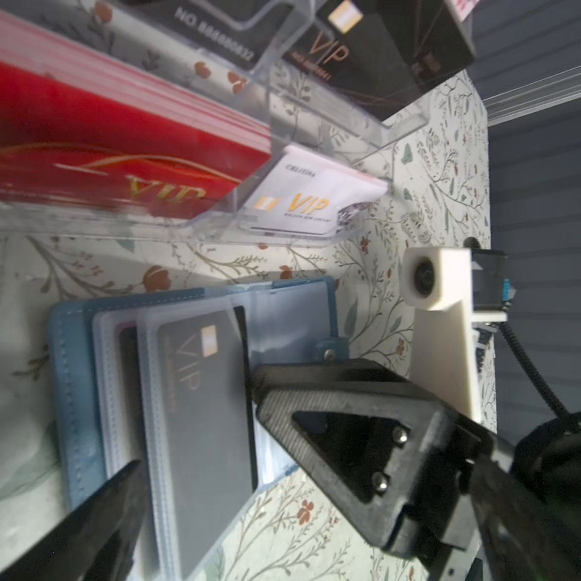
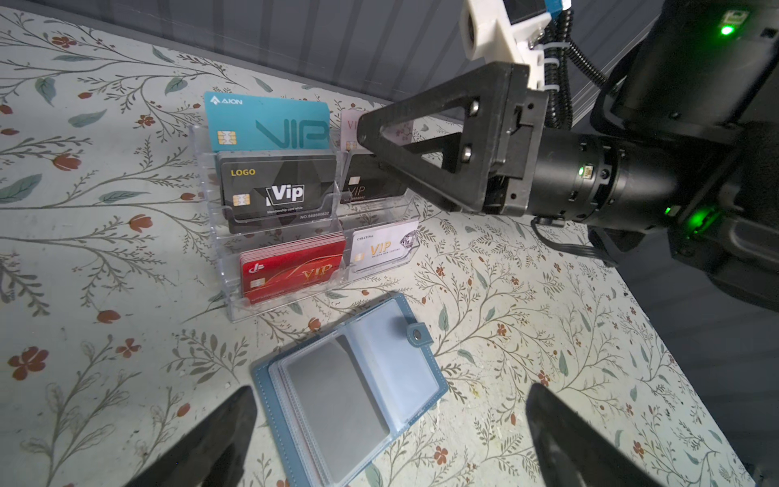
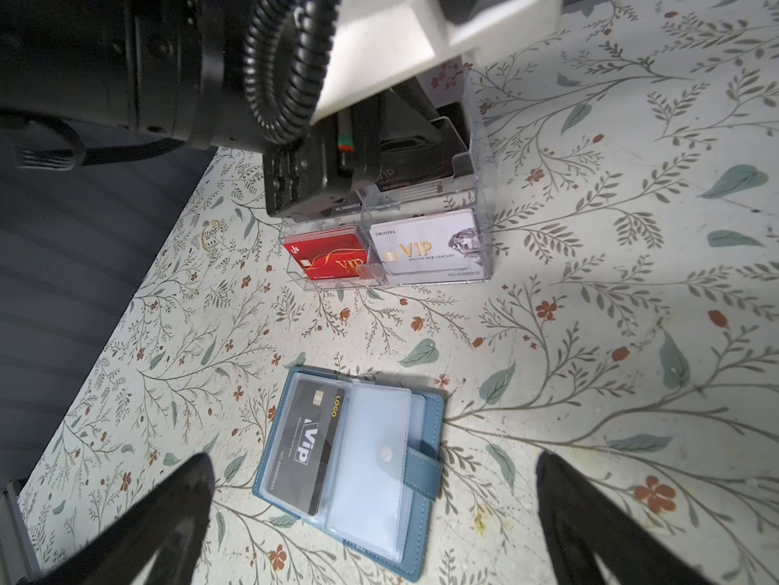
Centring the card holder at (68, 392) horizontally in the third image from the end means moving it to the right.
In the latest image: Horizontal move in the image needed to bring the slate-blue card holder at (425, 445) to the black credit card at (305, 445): left.
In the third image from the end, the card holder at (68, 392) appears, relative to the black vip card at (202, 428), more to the left.
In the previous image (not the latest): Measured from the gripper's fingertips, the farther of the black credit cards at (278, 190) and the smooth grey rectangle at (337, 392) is the black credit cards.
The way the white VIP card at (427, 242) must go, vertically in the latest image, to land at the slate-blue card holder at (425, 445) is down.
